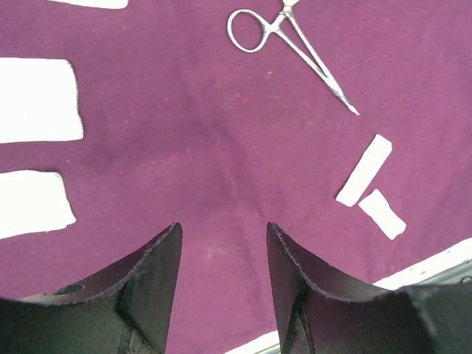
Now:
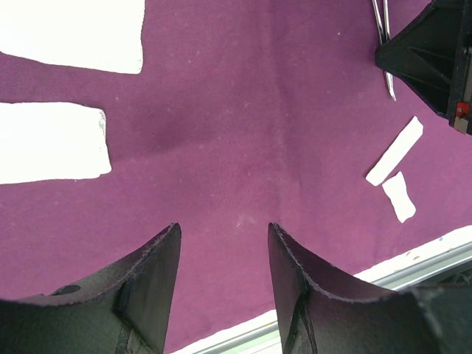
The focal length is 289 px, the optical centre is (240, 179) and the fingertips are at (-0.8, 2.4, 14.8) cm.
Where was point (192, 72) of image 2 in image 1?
[132, 129]
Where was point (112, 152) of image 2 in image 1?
[73, 205]
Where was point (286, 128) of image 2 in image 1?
[233, 165]
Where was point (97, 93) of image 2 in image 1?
[50, 159]
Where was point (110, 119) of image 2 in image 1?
[66, 179]
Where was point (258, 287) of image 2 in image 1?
[244, 313]
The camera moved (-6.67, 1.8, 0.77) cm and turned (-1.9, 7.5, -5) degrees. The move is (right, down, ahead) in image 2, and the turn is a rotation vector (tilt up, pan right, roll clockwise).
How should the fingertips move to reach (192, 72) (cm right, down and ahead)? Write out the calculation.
Same point in image 1: (132, 129)
Lens distortion: small
With the camera's turn undone = (132, 129) rotated by (1.9, -7.5, 5) degrees = (91, 104)
Parallax in x = 91 − 192 = -101 px
Pixels from centre = 91 − 240 = -149 px
Depth = (focal length × move right − pixels from centre × move ahead) ÷ parallax = (289 × (-6.67) − (-149) × 0.77) ÷ (-101) = (-1927.63 − (-114.73)) ÷ (-101) = -1812.9 ÷ (-101) = 17.9 cm
Right of the camera = (x − centre x) × depth ÷ focal length = (192 − 240) × 17.9 ÷ 289 = -3.0 cm
Down from the camera = (y − centre y) × depth ÷ focal length = (72 − 179) × 17.9 ÷ 289 = -6.6 cm
Offset = (right, down, depth) − fingertips = (-3.0, -6.6, 17.9) − (-0.8, 2.4, 14.8) = (-2.2, -9.0, 3.1) cm
Would the fingertips close on that exact spot? no
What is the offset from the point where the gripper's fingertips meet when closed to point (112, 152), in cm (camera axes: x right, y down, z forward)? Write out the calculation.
Same point in image 1: (73, 205)
Lens distortion: small
With the camera's turn undone = (73, 205) rotated by (1.9, -7.5, 5) degrees = (17, 180)
Parallax in x = 17 − 112 = -95 px
Pixels from centre = 17 − 240 = -223 px
Depth = (focal length × move right − pixels from centre × move ahead) ÷ parallax = (289 × (-6.67) − (-223) × 0.77) ÷ (-95) = (-1927.63 − (-171.71)) ÷ (-95) = -1755.92 ÷ (-95) = 18.5 cm
Right of the camera = (x − centre x) × depth ÷ focal length = (112 − 240) × 18.5 ÷ 289 = -8.2 cm
Down from the camera = (y − centre y) × depth ÷ focal length = (152 − 179) × 18.5 ÷ 289 = -1.7 cm
Offset = (right, down, depth) − fingertips = (-8.2, -1.7, 18.5) − (-0.8, 2.4, 14.8) = (-7.4, -4.1, 3.7) cm
Would the fingertips close on that exact spot? no
